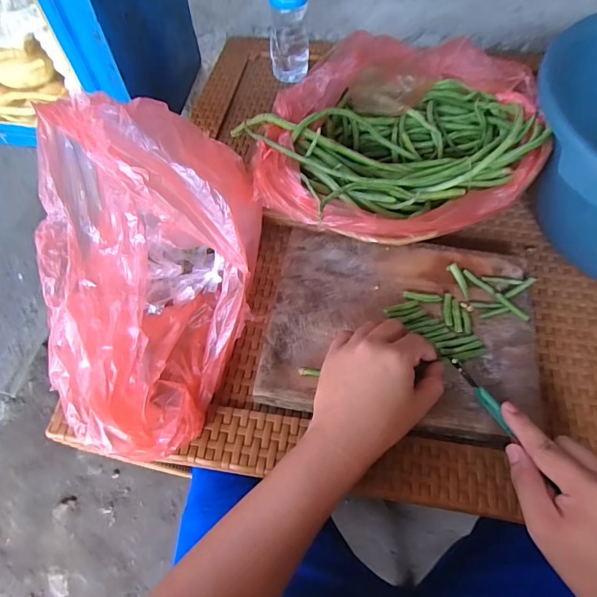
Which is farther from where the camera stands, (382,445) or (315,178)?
(315,178)

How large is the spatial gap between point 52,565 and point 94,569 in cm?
10.6

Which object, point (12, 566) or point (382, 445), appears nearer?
point (382, 445)

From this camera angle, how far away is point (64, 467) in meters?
1.111

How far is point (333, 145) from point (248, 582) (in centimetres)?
43.4

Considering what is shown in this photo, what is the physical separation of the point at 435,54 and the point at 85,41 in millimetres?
477

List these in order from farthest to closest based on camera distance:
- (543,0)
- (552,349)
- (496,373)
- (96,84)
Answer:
1. (543,0)
2. (96,84)
3. (552,349)
4. (496,373)

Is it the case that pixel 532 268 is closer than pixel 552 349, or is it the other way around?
pixel 552 349

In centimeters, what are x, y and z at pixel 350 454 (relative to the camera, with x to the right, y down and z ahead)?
(4.4, 13.4, 34.6)

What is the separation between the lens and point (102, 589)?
0.982m

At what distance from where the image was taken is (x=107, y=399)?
383 millimetres

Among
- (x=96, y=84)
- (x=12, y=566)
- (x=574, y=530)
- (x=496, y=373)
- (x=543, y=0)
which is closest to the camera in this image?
(x=574, y=530)

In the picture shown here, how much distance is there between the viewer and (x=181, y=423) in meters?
0.397

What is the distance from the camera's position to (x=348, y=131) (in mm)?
550

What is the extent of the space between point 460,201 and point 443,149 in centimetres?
13.4

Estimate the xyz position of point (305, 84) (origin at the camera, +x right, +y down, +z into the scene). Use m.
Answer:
(0.008, -0.252, 0.473)

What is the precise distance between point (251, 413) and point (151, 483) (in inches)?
33.09

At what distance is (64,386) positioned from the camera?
1.241 feet

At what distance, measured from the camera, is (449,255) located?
1.612ft

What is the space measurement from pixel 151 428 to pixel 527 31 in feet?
3.040

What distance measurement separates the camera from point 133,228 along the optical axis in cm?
40.2

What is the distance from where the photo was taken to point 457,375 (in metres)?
0.419

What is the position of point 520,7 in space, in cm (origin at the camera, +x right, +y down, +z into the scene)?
(40.1, -52.7, 72.8)
